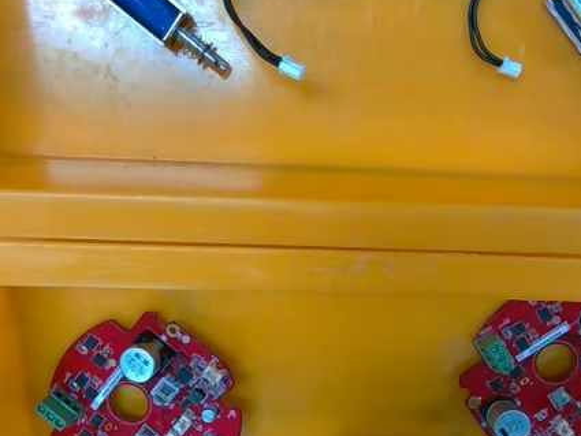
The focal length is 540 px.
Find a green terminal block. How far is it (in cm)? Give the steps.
Location: (60, 410)
Opposite edges: (47, 397), (73, 423)
Size in the image = √((73 - 47)² + (423 - 397)²) = 37 px
Actual size ≈ 1.7 cm
Distance from the camera = focal length × actual size / size in the image = 540 × 1.7 / 37 = 24.8 cm
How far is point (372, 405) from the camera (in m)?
0.26
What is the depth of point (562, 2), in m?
0.20
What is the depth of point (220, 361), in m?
0.24
